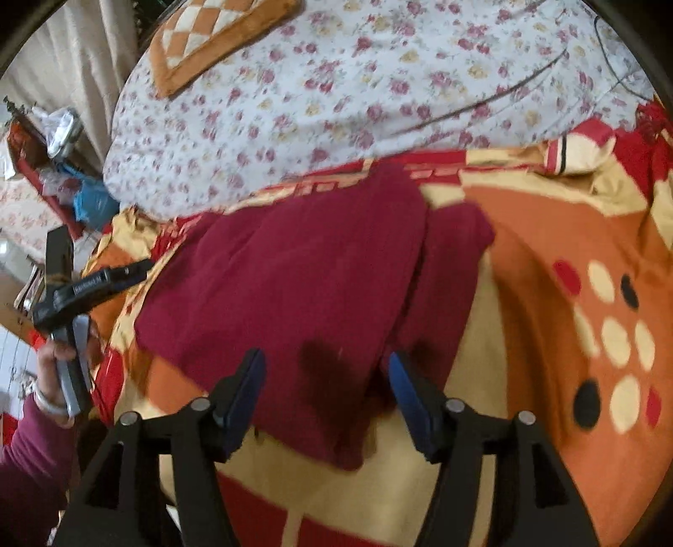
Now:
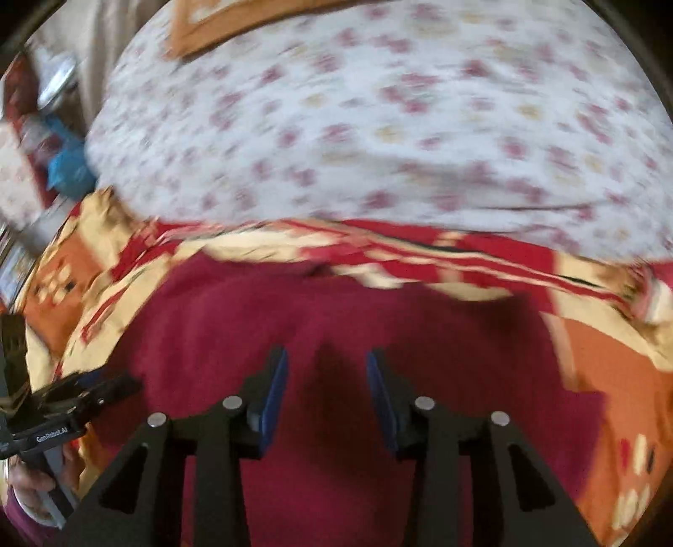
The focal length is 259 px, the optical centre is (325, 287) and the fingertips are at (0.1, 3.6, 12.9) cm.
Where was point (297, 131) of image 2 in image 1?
[259, 126]
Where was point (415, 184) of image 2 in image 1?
[337, 137]
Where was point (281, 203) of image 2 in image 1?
[259, 177]
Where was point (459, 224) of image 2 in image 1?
[376, 153]
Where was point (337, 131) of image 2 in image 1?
[283, 119]
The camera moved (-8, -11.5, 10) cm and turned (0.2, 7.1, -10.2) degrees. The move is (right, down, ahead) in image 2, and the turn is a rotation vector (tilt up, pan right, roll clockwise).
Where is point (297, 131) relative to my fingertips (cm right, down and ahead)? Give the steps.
Match in image 1: (259, 126)
Lens distortion: too large to triangulate
Estimated depth ≈ 27.2 cm
Right of the camera ≈ -3.4 cm
Down from the camera ≈ -19.0 cm
Offset = (right, down, depth) − fingertips = (-3.4, -19.0, 27.2) − (0.1, 3.6, 12.9) = (-3.5, -22.6, 14.3) cm
Would closing now pinch that exact spot? no
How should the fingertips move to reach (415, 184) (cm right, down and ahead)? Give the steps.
Match in image 1: (337, 137)
Lens distortion: noticeable, but triangulation still works here
Corrected for the turn = (337, 137) rotated by (-0.2, -7.1, 10.2) degrees = (331, 140)
Shift in x = 331 − 415 = -84 px
Pixels from centre = 331 − 325 = 6 px
Depth = (focal length × move right − pixels from centre × move ahead) ÷ shift = (259 × (-8) − 6 × 10) ÷ (-84) = (-2072 − 60) ÷ (-84) = -2132 ÷ (-84) = 25.4 cm
Right of the camera ≈ 9.8 cm
Down from the camera ≈ -11.2 cm
Offset = (right, down, depth) − fingertips = (9.8, -11.2, 25.4) − (0.1, 3.6, 12.9) = (9.7, -14.8, 12.5) cm
Would closing now pinch that exact spot? no
